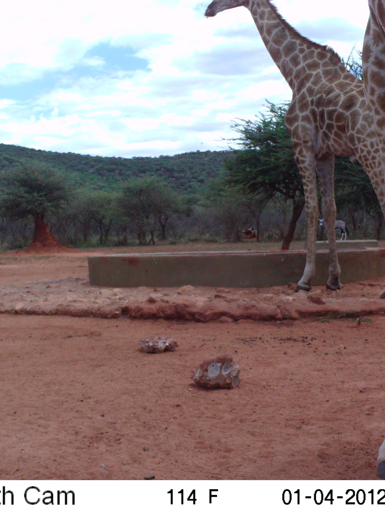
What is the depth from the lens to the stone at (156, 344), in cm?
392.4
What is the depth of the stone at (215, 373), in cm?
304.7
